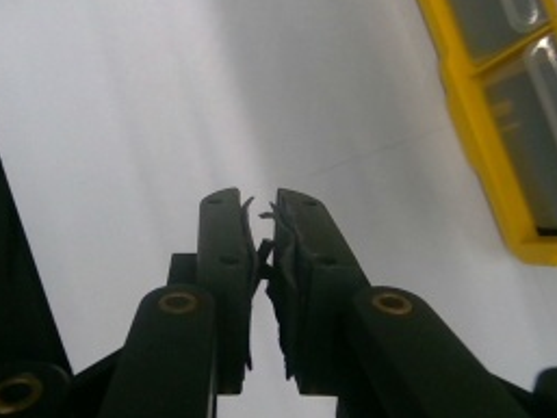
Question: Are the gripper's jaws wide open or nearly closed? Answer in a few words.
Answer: Nearly closed

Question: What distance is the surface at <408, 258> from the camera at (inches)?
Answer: It's 14.4in away.

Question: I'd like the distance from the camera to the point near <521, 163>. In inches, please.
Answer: I'd estimate 13.2in.

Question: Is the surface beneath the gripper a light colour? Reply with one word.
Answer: Yes

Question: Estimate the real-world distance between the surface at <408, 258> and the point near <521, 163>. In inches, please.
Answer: About 3.9in.

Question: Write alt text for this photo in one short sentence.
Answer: A black robotic gripper over a pale surface, with part of a yellow-framed object at the upper right.

